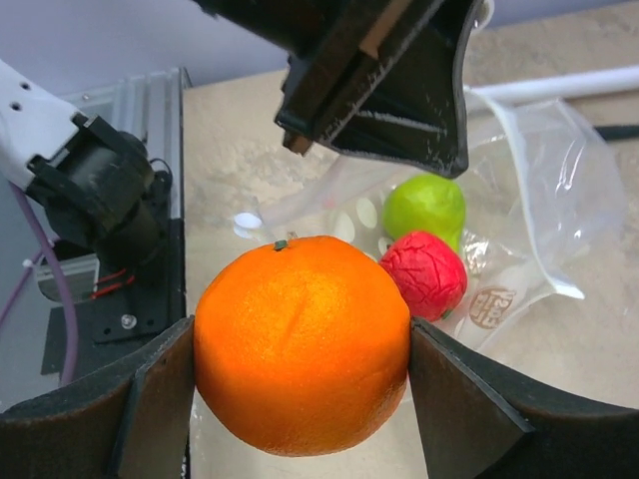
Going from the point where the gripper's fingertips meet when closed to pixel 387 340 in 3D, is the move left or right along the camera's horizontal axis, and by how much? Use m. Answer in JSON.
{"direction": "right", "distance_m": 0.025}

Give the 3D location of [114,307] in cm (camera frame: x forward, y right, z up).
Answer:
(39.5, -19.0, -6.3)

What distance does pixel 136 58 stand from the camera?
580 millimetres

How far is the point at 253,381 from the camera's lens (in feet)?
0.370

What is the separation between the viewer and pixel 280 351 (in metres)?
0.113

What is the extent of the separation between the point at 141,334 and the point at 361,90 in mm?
311

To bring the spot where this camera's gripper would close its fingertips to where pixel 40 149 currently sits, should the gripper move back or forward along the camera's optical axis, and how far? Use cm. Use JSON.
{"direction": "forward", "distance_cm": 15.1}

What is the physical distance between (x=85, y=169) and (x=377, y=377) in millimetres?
285

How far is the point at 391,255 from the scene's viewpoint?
332 mm

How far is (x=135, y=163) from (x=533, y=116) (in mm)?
280

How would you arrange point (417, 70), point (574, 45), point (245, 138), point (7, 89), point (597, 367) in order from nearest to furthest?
1. point (417, 70)
2. point (7, 89)
3. point (597, 367)
4. point (245, 138)
5. point (574, 45)

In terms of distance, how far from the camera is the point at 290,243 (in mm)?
139

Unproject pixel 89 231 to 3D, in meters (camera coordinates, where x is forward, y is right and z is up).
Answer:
(0.329, -0.178, 0.006)

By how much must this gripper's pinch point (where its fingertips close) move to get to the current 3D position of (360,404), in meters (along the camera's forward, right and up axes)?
(-0.030, 0.017, -0.017)

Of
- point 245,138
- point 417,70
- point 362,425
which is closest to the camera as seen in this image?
point 362,425

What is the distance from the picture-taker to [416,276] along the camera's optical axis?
12.48 inches

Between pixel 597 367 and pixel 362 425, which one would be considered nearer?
pixel 362 425

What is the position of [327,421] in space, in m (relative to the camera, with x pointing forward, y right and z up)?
(0.115, 0.002, -0.049)

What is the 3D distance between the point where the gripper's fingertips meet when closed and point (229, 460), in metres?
0.240

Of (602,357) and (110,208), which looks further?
(602,357)

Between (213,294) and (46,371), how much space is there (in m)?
0.338

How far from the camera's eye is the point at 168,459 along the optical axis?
101 millimetres

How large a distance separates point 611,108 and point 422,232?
1.089 feet

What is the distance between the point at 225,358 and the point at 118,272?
1.107ft

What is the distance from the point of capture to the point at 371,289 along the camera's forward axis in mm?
127

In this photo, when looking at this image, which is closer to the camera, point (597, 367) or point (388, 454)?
point (388, 454)

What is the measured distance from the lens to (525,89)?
492 millimetres
